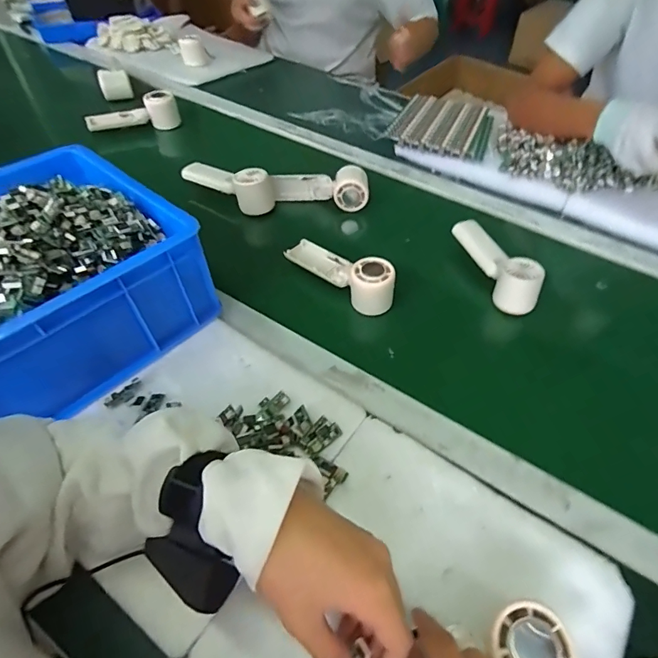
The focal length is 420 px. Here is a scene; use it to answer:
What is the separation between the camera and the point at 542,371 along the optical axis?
1.867 feet

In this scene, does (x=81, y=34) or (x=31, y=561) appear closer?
(x=31, y=561)

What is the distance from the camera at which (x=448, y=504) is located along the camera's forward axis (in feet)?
1.253

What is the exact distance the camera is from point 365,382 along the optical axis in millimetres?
481

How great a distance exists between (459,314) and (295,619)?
443mm

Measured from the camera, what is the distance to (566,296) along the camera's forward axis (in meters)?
0.709

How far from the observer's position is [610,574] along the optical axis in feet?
1.092

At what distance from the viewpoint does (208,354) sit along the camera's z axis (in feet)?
1.625

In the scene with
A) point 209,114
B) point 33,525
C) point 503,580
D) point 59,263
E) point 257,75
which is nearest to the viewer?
point 33,525

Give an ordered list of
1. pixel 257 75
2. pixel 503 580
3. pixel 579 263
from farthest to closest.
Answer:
1. pixel 257 75
2. pixel 579 263
3. pixel 503 580

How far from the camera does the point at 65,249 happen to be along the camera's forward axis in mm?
420

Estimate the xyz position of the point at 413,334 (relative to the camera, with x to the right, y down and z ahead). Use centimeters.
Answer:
(12.7, 0.7, 61.6)

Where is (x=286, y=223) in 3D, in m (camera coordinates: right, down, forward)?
(-0.066, -0.176, 0.715)

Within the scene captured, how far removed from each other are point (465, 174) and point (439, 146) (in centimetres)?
6.9

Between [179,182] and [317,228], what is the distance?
1.379ft

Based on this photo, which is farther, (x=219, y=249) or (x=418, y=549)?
(x=219, y=249)

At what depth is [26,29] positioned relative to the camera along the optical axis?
118.3 cm

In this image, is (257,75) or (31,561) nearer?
(31,561)

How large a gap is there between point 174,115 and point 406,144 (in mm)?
466

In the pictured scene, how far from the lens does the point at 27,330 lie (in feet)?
1.213

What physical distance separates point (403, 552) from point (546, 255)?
0.556 meters

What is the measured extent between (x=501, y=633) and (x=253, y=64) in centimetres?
126.6

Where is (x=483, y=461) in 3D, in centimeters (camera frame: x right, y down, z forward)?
(15.6, 13.3, 41.2)
